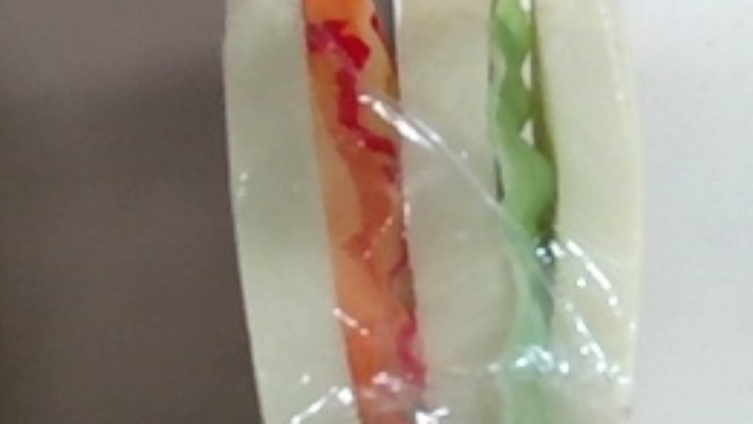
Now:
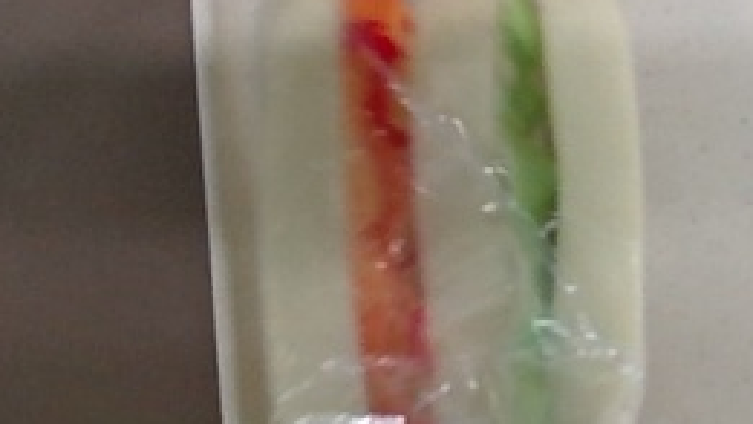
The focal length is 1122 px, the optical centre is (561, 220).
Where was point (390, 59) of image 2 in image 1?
moved
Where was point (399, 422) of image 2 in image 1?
moved
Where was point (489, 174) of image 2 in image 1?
moved
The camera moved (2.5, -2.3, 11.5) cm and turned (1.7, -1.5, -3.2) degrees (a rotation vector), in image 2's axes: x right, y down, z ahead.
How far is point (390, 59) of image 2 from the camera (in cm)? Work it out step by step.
In image 1: it moved, so can't triangulate
Depth ≈ 13.8 cm
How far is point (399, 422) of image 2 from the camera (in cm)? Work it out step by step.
In image 1: it moved, so can't triangulate
Depth ≈ 12.8 cm
